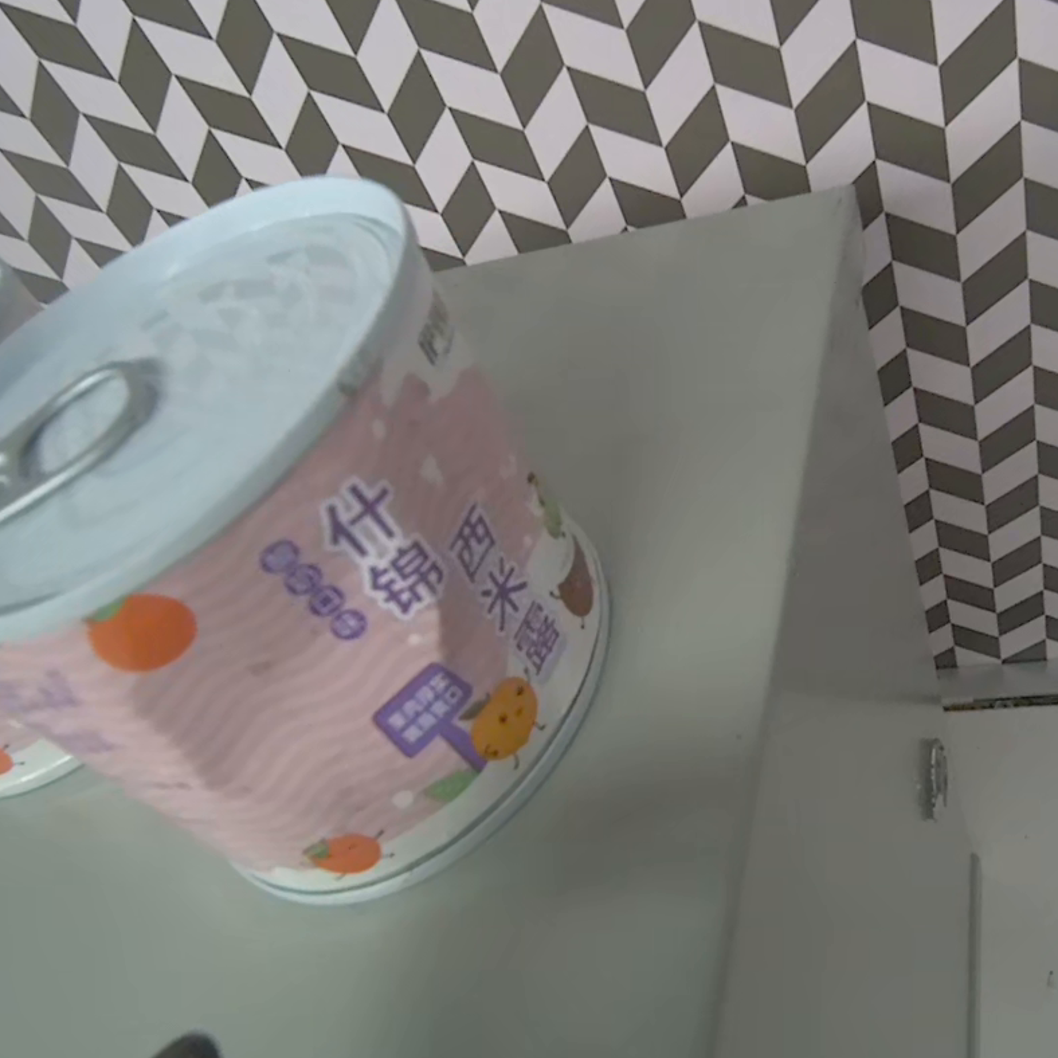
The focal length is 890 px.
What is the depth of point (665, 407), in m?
0.171
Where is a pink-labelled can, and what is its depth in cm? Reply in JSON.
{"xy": [214, 526], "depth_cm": 8.9}
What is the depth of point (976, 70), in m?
0.299
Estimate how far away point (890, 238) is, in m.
0.346
